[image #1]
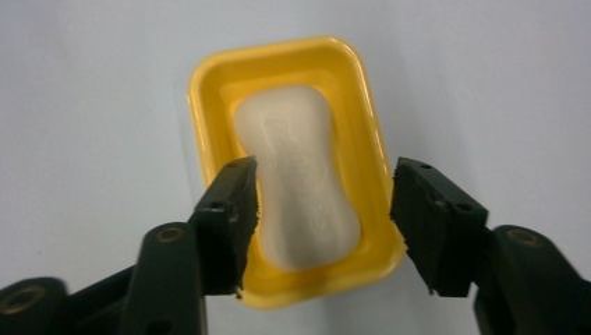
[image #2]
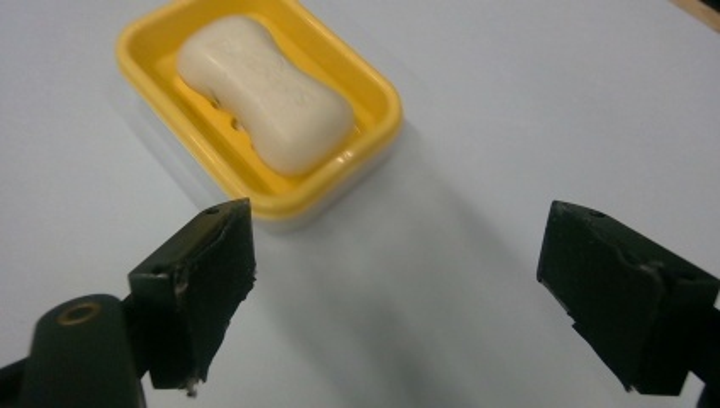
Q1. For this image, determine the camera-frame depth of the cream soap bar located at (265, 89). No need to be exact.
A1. 17 centimeters

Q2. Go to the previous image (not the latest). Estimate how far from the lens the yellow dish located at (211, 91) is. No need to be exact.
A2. 16 centimeters

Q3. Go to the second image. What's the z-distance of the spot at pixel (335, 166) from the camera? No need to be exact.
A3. 16 centimeters

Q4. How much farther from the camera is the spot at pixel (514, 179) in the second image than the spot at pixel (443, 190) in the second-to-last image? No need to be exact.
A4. 13 centimeters

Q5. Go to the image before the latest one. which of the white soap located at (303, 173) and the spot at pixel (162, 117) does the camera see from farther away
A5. The spot at pixel (162, 117)

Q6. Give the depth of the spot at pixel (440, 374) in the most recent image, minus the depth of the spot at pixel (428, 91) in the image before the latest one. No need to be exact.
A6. -3 centimeters

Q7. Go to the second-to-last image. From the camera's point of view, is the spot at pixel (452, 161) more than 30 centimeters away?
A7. No

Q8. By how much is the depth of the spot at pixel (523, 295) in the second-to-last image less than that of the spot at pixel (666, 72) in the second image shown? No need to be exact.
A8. 20 centimeters

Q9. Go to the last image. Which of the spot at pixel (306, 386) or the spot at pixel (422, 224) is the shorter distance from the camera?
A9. The spot at pixel (306, 386)

